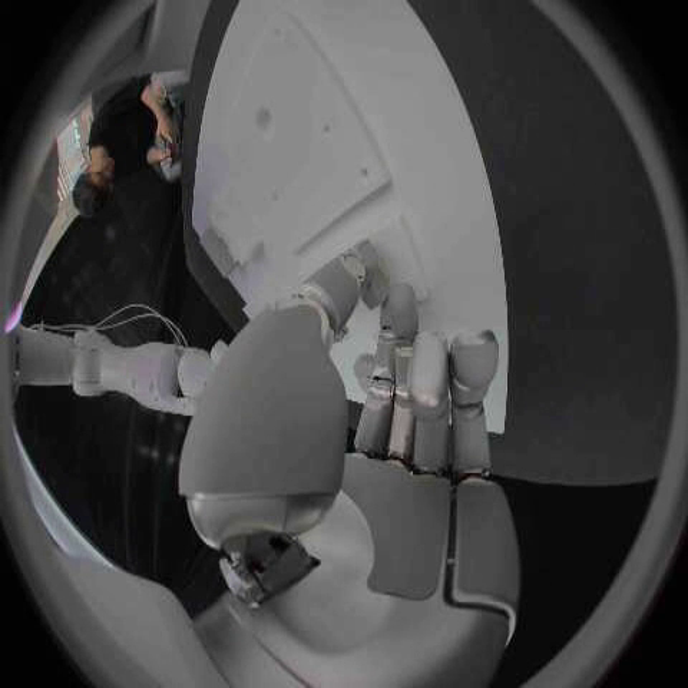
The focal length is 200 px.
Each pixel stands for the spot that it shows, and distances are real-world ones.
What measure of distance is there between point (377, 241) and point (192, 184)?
31.8cm

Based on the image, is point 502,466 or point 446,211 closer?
point 446,211

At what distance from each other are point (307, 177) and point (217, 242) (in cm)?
18.7

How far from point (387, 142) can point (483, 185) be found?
0.174 ft

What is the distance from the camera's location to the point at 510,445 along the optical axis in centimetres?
16.3

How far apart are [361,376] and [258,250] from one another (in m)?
0.17

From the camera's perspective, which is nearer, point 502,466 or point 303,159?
point 303,159

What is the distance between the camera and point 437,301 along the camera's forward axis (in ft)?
0.41

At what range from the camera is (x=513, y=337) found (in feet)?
0.35

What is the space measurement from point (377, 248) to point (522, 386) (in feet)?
0.48

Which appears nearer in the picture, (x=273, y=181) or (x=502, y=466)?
(x=273, y=181)

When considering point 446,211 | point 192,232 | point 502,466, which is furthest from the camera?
point 192,232

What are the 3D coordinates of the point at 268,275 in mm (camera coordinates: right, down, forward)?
(-95, -68, 223)

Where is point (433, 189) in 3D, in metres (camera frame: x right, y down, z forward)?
(0.046, -0.066, 0.086)

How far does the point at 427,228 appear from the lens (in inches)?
3.96

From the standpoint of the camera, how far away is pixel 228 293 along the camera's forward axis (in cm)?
38.7

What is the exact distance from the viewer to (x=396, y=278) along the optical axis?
127mm

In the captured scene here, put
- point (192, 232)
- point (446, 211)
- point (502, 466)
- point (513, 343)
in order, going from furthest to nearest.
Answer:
point (192, 232) → point (502, 466) → point (513, 343) → point (446, 211)

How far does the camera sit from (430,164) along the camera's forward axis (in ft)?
0.26

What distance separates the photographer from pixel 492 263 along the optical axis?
3.50 inches

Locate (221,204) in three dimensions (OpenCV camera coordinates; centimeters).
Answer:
(-14.2, -12.8, 17.3)

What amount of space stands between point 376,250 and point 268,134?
0.11m

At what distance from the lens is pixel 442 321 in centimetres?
13.1
